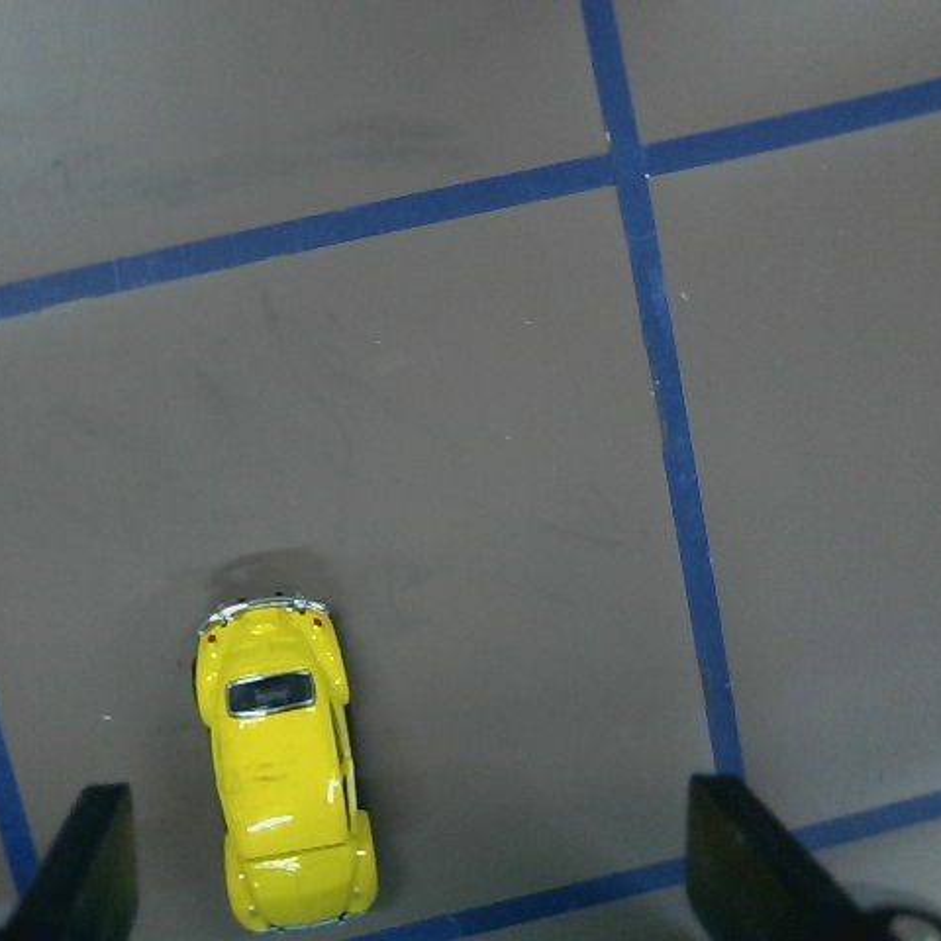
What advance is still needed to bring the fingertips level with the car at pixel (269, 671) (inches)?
Along the tool axis, the car at pixel (269, 671) sits beyond the tool tip by 4.3 inches.
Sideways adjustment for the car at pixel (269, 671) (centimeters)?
I need to move sideways to line up with the car at pixel (269, 671), and the move is 3.2 centimeters left.
